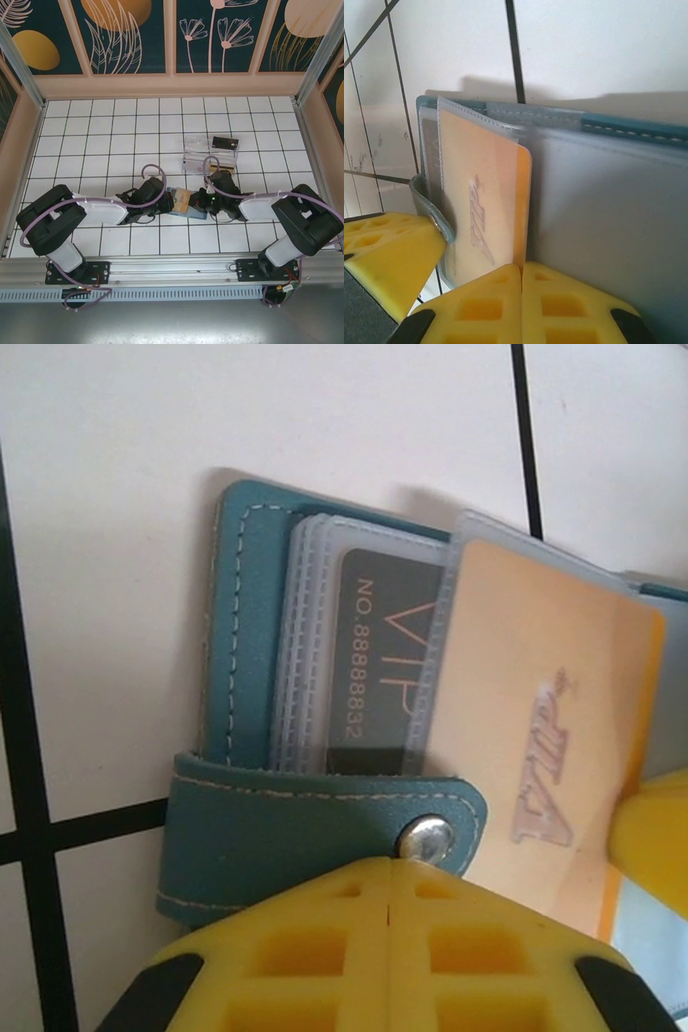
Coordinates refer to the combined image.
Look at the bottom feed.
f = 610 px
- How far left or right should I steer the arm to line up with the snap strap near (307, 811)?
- Left: 1.1cm
